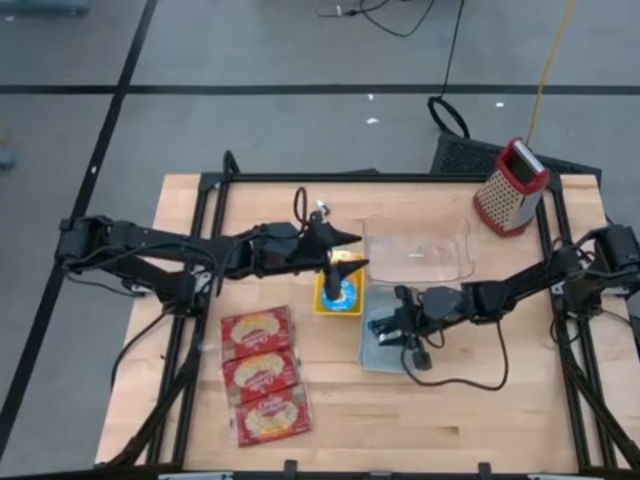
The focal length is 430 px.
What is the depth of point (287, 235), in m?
0.72
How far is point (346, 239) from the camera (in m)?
0.87
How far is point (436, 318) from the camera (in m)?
0.84
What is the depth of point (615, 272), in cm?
67.3
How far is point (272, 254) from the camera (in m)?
0.71
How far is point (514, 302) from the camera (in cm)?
79.8
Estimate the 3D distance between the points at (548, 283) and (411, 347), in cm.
30.0
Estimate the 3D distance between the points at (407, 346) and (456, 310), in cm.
15.0
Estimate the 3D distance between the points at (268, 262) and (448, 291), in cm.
32.7
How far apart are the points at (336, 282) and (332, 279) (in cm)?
0.9
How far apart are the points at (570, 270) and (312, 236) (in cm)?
43.8
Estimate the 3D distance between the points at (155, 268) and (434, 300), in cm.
55.5
